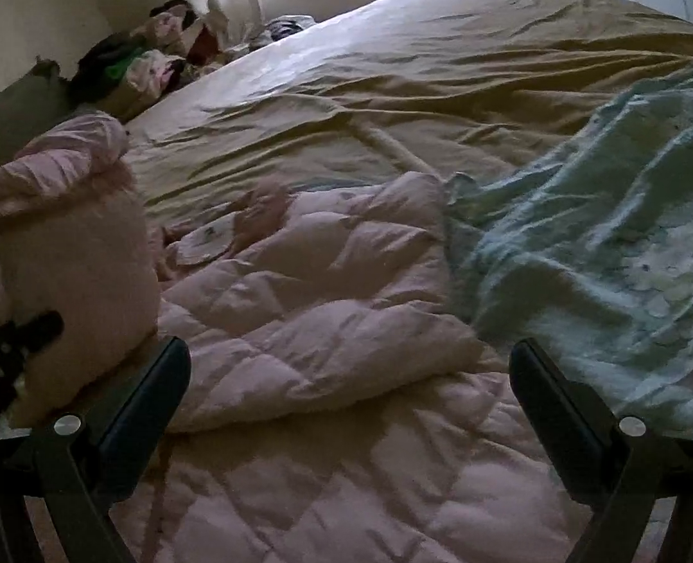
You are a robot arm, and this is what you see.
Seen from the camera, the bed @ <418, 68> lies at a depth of 58.6 centimetres.
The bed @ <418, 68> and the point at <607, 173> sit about 42.2 centimetres from each other.
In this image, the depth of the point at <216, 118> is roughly 89.3 centimetres.
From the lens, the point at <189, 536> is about 21.0 centimetres away.
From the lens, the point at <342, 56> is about 80.5 centimetres away.
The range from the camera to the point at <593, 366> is 20.5 centimetres.
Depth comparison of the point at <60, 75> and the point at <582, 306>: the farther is the point at <60, 75>.
